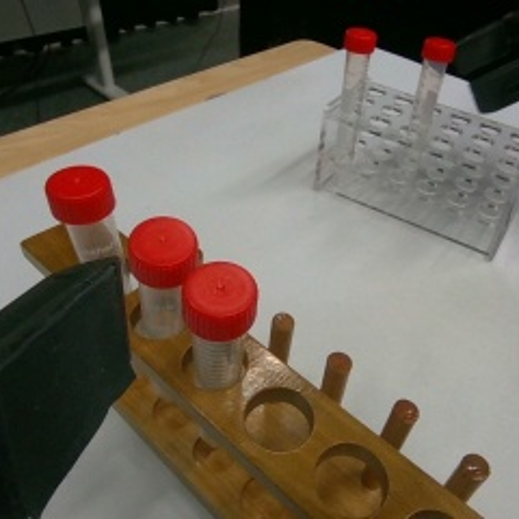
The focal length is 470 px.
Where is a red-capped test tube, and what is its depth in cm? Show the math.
Location: (219, 286)
Opposite edges: (187, 325), (251, 325)
Apparent size = 251 - 187 = 64 px
Physical size ≈ 1.8 cm
Depth = focal length · physical size / apparent size = 470 · 1.8 / 64 = 13.2 cm
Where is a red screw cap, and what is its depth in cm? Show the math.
Location: (163, 238)
Opposite edges: (128, 253), (197, 253)
Apparent size = 197 - 128 = 69 px
Physical size ≈ 2.0 cm
Depth = focal length · physical size / apparent size = 470 · 2.0 / 69 = 13.6 cm
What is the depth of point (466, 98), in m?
0.563
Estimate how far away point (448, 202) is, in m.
0.348
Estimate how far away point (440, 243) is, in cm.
36.3
